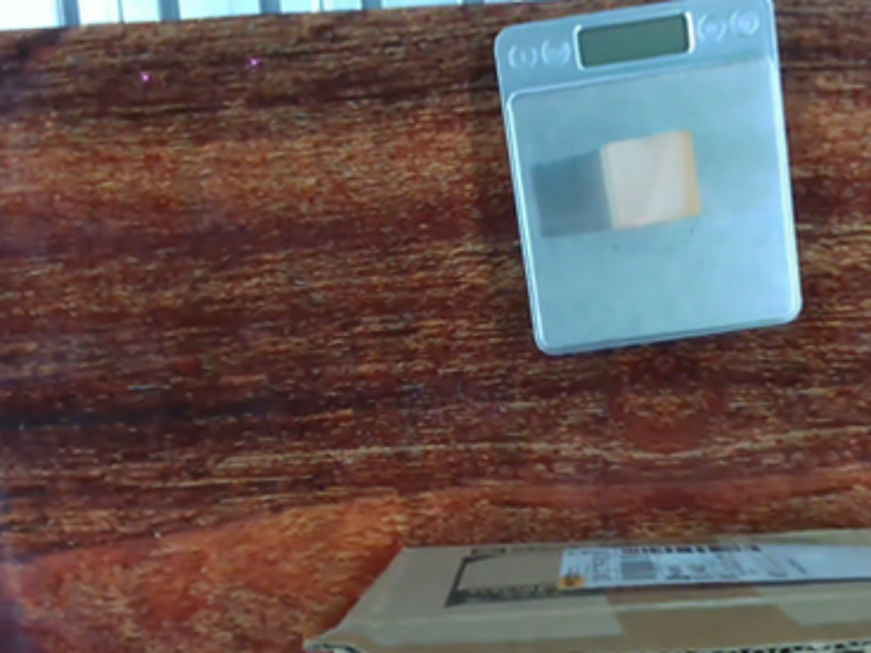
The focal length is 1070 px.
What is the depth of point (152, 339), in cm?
44.4
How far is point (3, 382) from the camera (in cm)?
44.9
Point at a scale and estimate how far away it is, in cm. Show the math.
Position in the image: (637, 86)
Opposite edges: (514, 191), (786, 154)
Apparent size = √((786 - 514)² + (191 - 154)²) = 275 px
Physical size ≈ 10.6 cm
Depth = focal length × physical size / apparent size = 1070 × 10.6 / 275 = 41.2 cm
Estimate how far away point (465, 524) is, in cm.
45.2
